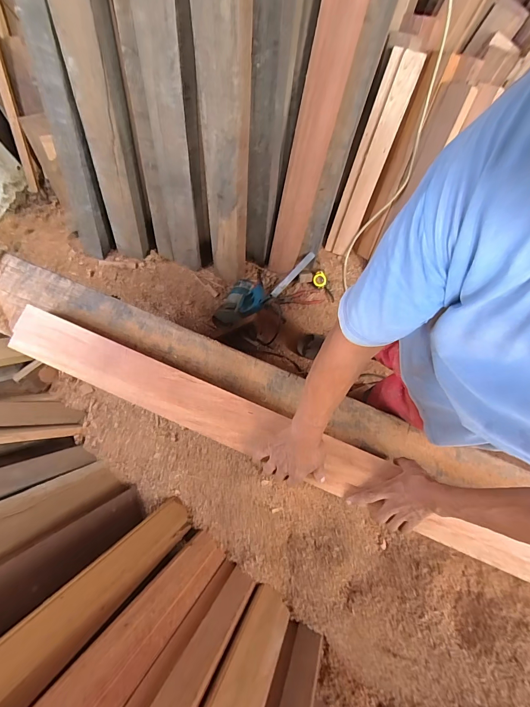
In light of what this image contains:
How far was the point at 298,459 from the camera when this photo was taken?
61.5 centimetres

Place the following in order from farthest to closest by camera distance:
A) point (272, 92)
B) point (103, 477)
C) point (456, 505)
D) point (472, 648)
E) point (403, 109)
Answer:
point (403, 109) > point (103, 477) > point (272, 92) > point (472, 648) > point (456, 505)

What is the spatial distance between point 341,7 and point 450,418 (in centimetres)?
104.1

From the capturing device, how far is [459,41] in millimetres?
1069

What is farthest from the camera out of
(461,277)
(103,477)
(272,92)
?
(103,477)

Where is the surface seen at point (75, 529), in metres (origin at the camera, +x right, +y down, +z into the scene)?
(-0.461, 0.429, 0.811)

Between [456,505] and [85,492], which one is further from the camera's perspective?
[85,492]

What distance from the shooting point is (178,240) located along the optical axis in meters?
1.283

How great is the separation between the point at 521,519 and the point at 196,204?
1.174m

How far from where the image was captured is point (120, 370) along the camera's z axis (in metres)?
0.722

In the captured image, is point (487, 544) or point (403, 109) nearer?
point (487, 544)

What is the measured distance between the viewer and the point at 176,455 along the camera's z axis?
3.371 ft

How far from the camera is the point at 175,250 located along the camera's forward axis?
133.1 centimetres

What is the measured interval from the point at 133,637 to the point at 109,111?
4.063 feet

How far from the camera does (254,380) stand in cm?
76.4

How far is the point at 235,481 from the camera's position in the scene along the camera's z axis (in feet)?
3.125

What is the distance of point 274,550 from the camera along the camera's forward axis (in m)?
0.906

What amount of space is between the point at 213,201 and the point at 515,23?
3.625 ft

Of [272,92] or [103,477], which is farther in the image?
[103,477]

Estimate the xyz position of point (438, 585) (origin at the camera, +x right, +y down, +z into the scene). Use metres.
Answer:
(0.407, 0.546, 0.783)

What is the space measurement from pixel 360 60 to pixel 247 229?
1.875 feet

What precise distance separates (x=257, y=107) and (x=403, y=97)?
54.3cm

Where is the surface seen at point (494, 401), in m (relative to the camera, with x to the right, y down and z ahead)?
(0.243, 0.051, 0.352)
